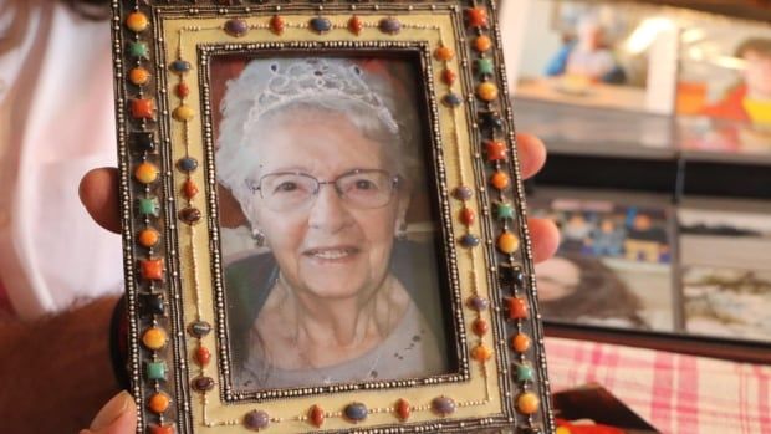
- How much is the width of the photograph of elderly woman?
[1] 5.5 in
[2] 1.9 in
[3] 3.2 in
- 3
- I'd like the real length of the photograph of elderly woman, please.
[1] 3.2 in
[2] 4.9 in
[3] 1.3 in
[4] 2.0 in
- 2
